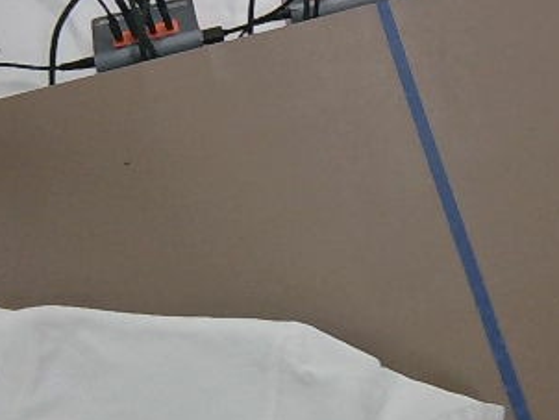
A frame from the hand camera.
What margin of depth does the point at column 224, row 34 have over the point at column 421, row 23?

The point at column 224, row 34 is 101 mm farther back.

please estimate depth for the point at column 60, row 49

About 789 mm from the camera.

Using depth, how far is the point at column 291, row 169 from the point at column 60, row 49?

I get 295 mm.

Find the distance between the point at column 297, row 98 and the camera.

Maybe 632 mm.

Checking: how far is the point at column 291, row 169 from my camera right now?

Estimated at 613 mm.

How far from the camera would you say the point at column 302, row 128 is?

623 mm.

